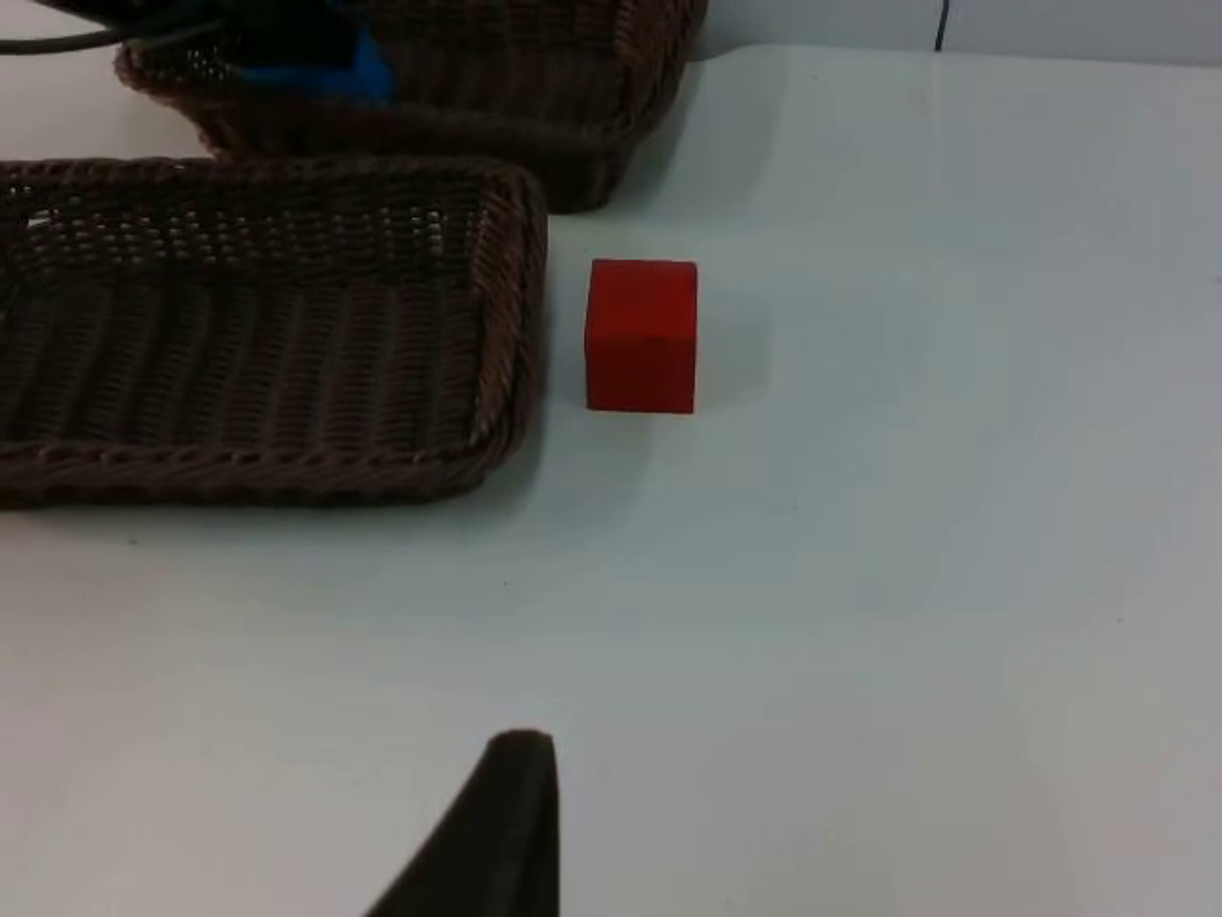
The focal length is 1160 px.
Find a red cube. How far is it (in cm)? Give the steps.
Pixel: (642, 300)
Endpoints: (639, 410), (643, 261)
Size in the image = √((643 - 639)² + (410 - 261)²) = 149 px
Physical size ≈ 6.6 cm
Depth = focal length · physical size / size in the image = 1160 · 6.6 / 149 = 51.4 cm
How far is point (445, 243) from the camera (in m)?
0.56
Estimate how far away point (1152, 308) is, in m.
0.56
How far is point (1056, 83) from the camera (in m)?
0.69
